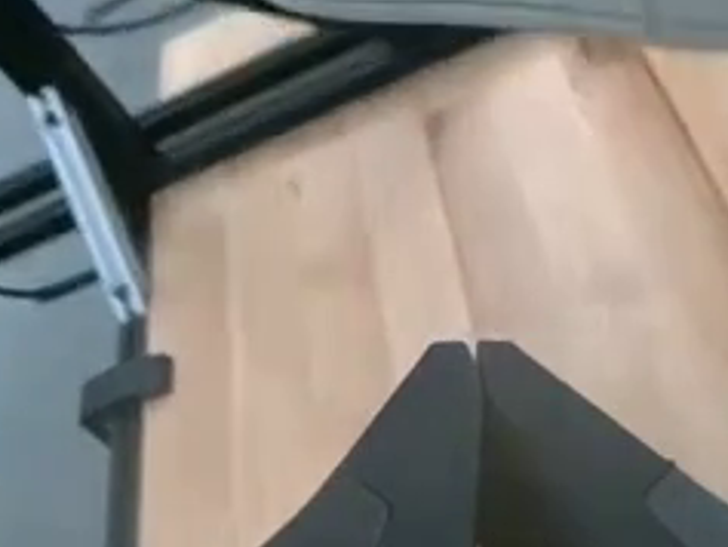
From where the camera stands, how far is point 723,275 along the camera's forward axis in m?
0.458

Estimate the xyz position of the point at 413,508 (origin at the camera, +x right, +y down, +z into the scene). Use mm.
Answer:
(3, 16, 68)

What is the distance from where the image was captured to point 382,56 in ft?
2.125

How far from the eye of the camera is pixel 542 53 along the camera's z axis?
23.93 inches

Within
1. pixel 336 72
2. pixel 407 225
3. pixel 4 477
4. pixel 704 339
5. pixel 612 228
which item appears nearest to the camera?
pixel 704 339

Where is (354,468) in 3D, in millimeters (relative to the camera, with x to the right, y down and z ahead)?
(-1, 14, 75)

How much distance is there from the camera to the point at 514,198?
1.784 feet

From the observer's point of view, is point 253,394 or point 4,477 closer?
point 253,394

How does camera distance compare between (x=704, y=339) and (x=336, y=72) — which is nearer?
(x=704, y=339)

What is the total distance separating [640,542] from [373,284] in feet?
1.605

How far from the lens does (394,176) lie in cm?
59.8

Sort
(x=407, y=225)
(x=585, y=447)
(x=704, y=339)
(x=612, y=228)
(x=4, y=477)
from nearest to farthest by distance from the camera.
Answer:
1. (x=585, y=447)
2. (x=704, y=339)
3. (x=612, y=228)
4. (x=407, y=225)
5. (x=4, y=477)

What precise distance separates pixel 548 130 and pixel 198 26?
35.7 centimetres

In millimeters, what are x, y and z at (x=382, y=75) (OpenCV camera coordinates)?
(13, -131, 650)

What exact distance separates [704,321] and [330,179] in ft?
0.853

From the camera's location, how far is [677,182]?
50.1 cm

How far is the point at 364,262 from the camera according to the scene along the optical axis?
0.567 meters

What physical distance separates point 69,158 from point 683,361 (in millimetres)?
392

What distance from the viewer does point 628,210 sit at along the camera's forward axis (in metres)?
0.505

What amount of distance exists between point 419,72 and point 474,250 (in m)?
0.166

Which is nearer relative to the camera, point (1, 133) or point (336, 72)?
point (336, 72)

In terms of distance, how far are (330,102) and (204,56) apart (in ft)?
0.491

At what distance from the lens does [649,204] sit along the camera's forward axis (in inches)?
19.74
